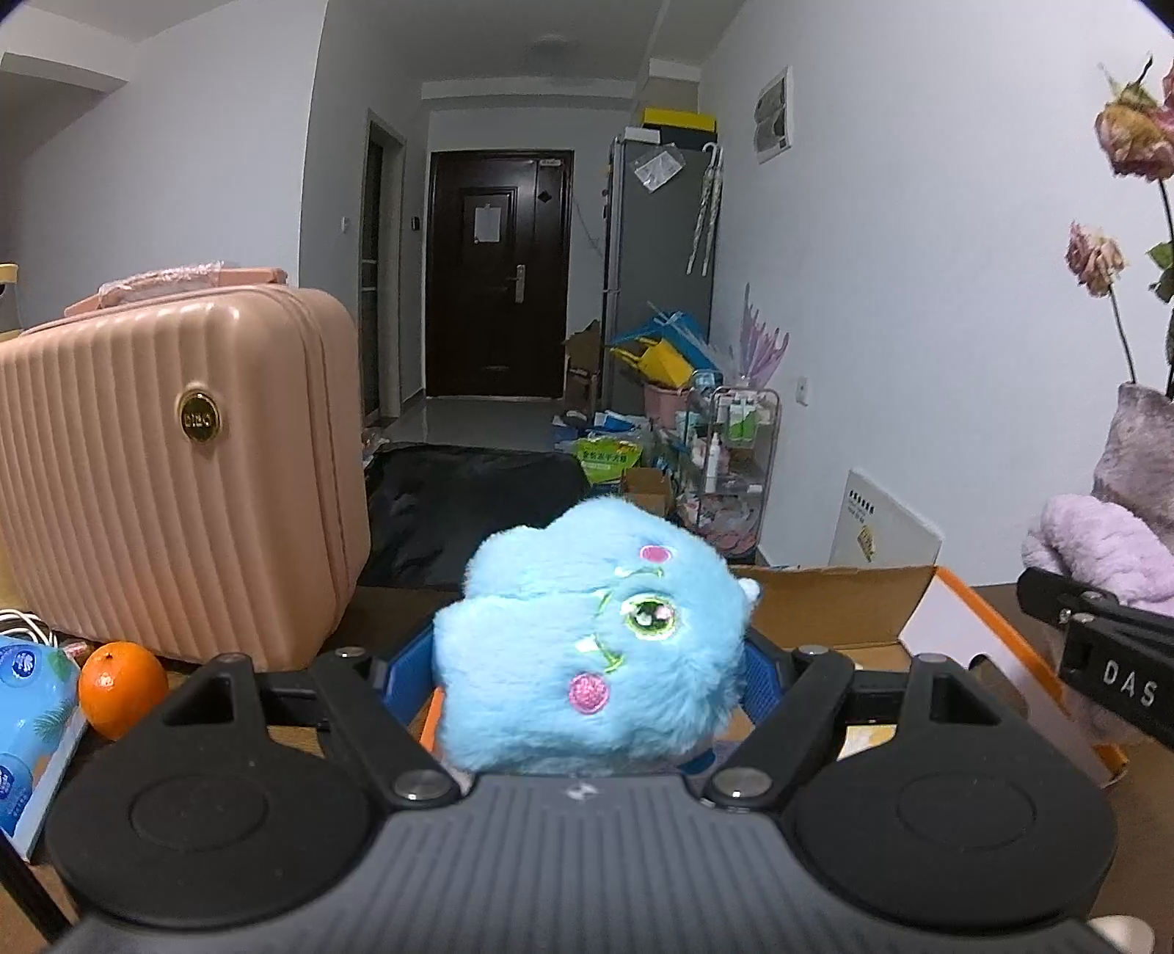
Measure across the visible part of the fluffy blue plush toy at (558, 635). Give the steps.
Actual span ≈ 7.2 cm
Endpoints: (434, 633), (742, 639)
Span in the image = √((742 − 434)² + (639 − 633)²) = 308 px
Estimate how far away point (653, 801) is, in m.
0.058
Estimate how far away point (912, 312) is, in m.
1.033
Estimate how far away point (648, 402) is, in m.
2.642
